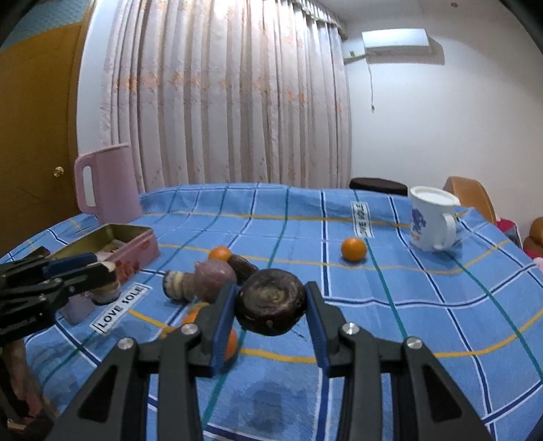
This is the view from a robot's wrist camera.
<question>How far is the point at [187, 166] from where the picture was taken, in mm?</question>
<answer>1195</answer>
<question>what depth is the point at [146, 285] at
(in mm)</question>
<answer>244</answer>
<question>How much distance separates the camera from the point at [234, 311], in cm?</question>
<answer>10.4</answer>
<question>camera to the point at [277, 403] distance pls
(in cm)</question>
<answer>11.1</answer>
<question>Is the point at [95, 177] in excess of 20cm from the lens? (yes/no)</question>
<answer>Yes</answer>
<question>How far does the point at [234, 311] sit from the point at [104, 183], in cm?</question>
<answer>55.4</answer>
